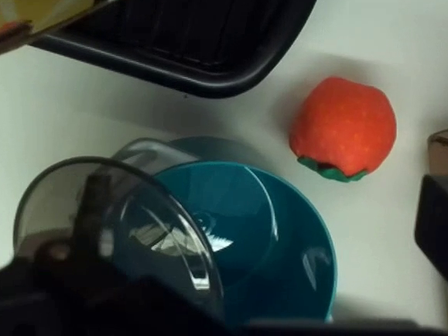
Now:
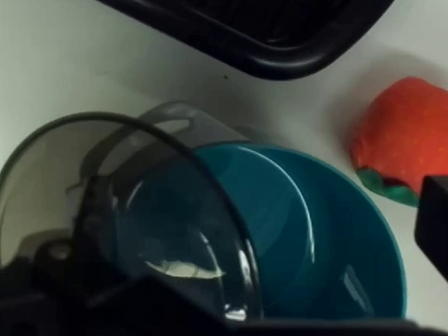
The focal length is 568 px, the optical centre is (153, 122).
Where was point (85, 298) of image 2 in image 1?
on the gripper
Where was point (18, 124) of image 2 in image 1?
[24, 161]
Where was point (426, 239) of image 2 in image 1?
on the gripper
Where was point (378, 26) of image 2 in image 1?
[302, 37]
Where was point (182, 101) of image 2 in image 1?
[153, 122]
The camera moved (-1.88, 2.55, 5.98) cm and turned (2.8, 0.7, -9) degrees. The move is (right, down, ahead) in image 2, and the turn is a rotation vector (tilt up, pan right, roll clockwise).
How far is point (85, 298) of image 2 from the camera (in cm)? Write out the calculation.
Same point in image 1: it moves with the camera, so can't triangulate
Estimated depth ≈ 9.8 cm
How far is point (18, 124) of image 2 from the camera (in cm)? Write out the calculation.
Same point in image 1: (24, 161)
Lens distortion: small
Corrected for the turn = (24, 161) rotated by (-2.8, -0.7, 9) degrees = (9, 168)
Shift in y = 168 - 124 = 44 px
Pixels from centre = 168 - 122 = 46 px
Depth = (focal length × move down - pixels from centre × move ahead) / shift = (568 × 2.55 - 46 × 5.98) / 44 = (1448.4 - 275.08) / 44 = 1173.32 / 44 = 26.7 cm
